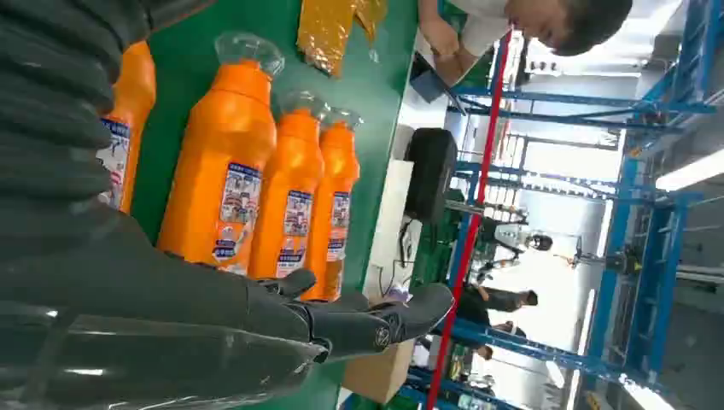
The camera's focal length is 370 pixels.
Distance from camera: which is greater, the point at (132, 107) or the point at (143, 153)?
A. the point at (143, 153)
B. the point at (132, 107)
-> A. the point at (143, 153)
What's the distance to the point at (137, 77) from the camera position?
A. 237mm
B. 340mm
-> A. 237mm
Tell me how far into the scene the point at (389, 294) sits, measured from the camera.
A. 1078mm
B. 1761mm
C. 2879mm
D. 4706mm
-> A. 1078mm
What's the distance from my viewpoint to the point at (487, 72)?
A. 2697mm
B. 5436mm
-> A. 2697mm
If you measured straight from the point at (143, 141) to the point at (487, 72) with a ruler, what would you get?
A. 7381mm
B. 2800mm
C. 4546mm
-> B. 2800mm
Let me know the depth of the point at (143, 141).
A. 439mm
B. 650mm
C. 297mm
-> C. 297mm
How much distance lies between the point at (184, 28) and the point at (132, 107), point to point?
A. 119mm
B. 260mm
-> A. 119mm
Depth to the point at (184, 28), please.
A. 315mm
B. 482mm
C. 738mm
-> A. 315mm
